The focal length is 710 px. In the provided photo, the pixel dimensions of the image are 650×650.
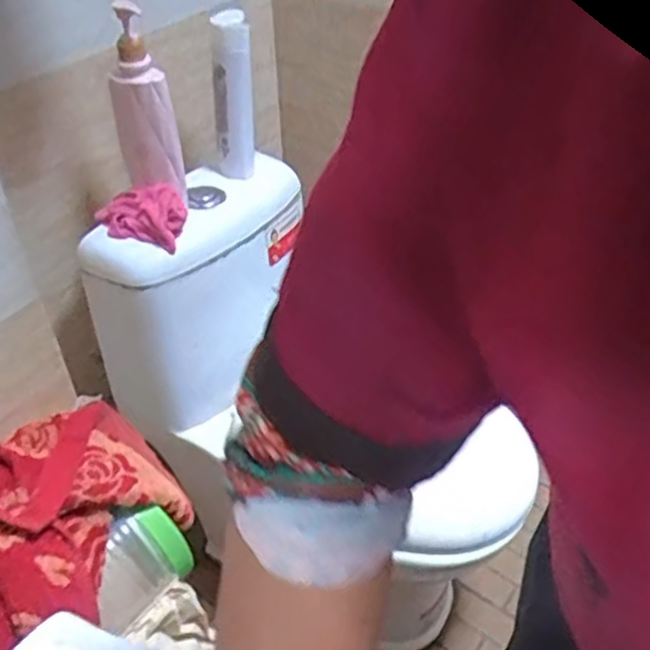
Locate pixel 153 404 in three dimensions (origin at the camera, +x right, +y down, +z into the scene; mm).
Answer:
(-243, 112, 1007)

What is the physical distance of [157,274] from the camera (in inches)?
35.65

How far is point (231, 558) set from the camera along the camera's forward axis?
1.028 ft

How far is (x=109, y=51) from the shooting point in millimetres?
1027

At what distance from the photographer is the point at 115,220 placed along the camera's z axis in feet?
3.038

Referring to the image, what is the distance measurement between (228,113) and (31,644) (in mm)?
758

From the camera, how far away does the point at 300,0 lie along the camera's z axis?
116.6 centimetres

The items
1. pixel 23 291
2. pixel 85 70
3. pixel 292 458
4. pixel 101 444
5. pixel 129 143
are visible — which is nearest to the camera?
pixel 292 458

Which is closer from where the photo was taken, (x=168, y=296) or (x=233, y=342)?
(x=168, y=296)

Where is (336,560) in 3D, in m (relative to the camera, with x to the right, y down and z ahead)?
(0.005, 0.096, 0.290)

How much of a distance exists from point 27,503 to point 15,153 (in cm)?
51.4

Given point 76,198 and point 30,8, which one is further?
point 76,198

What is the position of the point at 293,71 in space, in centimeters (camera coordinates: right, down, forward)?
(-5.3, -43.0, 120.6)

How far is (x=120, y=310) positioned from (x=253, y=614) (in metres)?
0.748

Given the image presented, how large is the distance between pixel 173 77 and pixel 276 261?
0.303 m

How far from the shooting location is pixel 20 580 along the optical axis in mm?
498

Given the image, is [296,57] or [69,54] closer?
[69,54]

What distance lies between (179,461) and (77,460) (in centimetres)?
55.2

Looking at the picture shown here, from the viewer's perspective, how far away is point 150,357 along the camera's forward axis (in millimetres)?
1006

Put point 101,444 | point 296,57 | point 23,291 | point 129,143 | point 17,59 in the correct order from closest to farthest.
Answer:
point 23,291
point 101,444
point 17,59
point 129,143
point 296,57

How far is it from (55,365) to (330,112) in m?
0.777

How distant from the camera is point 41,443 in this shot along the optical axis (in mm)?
558

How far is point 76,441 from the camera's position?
57.8 cm
